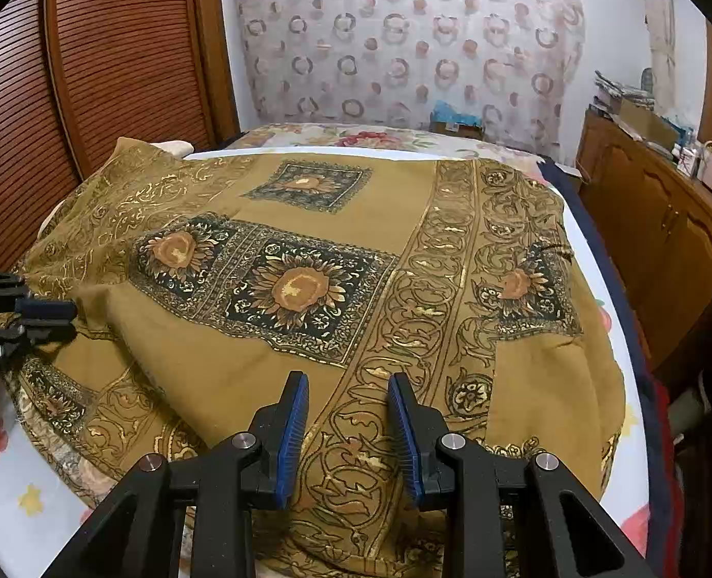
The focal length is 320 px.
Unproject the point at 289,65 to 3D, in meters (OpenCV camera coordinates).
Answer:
(-0.433, -1.497, 1.691)

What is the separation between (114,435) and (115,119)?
1101 mm

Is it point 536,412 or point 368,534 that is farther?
point 536,412

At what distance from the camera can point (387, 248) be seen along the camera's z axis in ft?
0.68

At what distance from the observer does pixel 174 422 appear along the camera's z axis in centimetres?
12.6

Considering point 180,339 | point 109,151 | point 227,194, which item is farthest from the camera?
point 109,151

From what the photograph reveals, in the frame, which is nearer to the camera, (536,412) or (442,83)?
(536,412)

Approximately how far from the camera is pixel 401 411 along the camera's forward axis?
9.4 centimetres

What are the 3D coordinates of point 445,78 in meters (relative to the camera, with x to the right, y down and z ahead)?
(0.540, -1.276, 1.545)

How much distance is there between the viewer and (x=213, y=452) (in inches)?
2.66

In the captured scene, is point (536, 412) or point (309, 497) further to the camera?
point (536, 412)

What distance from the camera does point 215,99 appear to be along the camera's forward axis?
115.1 cm

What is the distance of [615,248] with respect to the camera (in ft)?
3.76

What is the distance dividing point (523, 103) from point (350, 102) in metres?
1.10

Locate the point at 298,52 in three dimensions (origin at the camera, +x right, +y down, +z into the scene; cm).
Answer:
(-36.3, -155.3, 161.4)

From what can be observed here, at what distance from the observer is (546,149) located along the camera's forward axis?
1.60m

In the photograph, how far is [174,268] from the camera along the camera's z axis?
195 millimetres

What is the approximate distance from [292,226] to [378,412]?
0.15m

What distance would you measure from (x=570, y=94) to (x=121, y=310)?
2219mm

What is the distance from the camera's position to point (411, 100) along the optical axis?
5.579 feet

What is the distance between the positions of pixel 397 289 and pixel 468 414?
81 mm

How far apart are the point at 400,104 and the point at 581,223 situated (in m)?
1.43

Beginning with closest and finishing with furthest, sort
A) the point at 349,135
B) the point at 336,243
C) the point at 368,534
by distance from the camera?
the point at 368,534
the point at 336,243
the point at 349,135
